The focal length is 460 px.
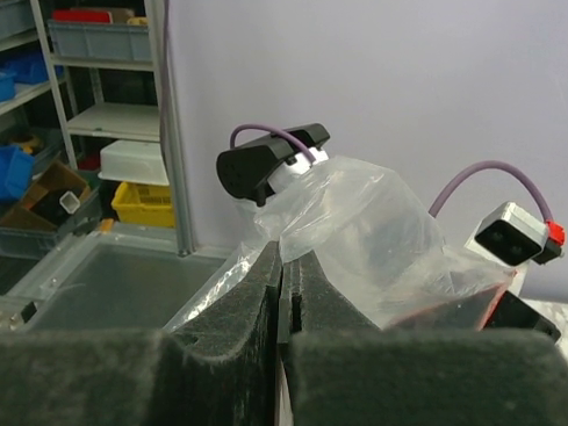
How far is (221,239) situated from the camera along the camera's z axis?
103.0cm

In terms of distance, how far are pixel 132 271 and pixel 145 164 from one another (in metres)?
1.551

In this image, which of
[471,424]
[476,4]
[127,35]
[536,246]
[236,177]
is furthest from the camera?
[127,35]

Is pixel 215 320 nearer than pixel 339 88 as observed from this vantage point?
Yes

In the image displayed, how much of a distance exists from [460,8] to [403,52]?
10.7 cm

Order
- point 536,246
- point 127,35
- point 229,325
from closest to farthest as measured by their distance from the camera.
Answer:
1. point 229,325
2. point 536,246
3. point 127,35

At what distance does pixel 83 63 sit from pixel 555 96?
2318mm

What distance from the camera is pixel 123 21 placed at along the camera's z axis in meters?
2.282

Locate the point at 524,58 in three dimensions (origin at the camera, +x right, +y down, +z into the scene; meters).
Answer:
(0.383, -0.246, 0.694)

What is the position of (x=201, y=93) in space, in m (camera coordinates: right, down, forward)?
(-0.151, -0.221, 0.841)

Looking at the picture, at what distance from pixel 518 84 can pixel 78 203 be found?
2179mm

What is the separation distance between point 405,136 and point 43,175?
2.144m

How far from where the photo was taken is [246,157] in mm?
532

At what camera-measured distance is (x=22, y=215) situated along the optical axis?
228.4 cm

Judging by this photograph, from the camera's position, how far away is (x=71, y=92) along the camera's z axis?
2.774 m

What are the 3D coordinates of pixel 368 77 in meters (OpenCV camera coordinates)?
(0.144, -0.232, 0.763)

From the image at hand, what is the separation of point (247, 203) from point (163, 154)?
0.375 m

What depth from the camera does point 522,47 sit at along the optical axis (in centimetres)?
68.6

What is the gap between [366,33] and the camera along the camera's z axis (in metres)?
0.723

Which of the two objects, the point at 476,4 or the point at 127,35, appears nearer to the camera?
the point at 476,4

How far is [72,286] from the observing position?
944mm

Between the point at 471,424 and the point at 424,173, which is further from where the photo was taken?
the point at 424,173

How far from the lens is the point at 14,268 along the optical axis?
7.444 feet
